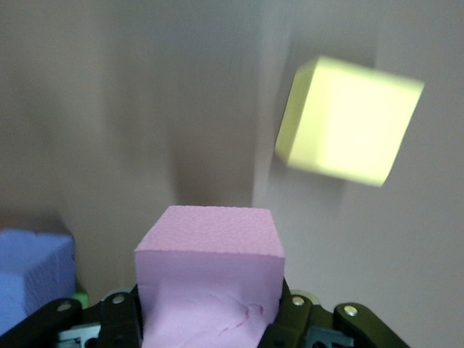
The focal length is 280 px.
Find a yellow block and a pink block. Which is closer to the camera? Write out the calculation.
Yellow block: at (349, 112), depth ≈ 15.9 cm
Pink block: at (210, 261), depth ≈ 11.0 cm
Compare the depths: 11.0 < 15.9
Closer to the camera: pink block
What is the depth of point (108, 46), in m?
0.207
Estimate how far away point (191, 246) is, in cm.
11.3
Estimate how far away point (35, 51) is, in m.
0.208
